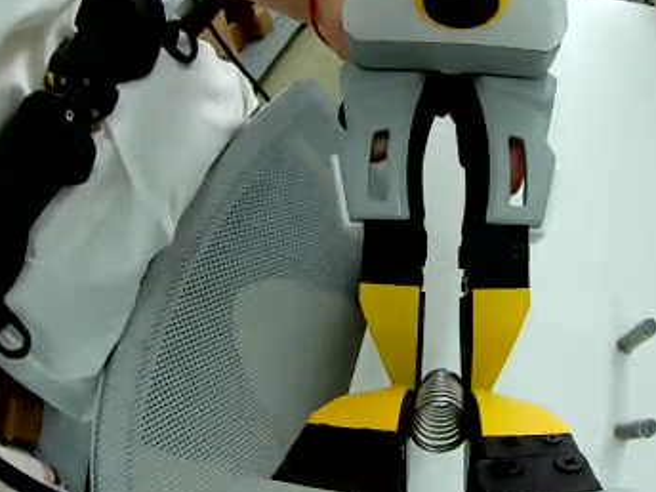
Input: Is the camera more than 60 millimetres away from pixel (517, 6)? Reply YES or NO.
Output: YES
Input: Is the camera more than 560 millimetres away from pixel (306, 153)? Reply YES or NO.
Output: NO
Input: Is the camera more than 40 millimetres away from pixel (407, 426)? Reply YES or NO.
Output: YES
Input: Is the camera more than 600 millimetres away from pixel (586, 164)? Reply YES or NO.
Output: NO
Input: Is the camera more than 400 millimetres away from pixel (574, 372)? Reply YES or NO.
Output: NO
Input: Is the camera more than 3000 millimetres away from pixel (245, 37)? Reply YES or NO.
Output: NO
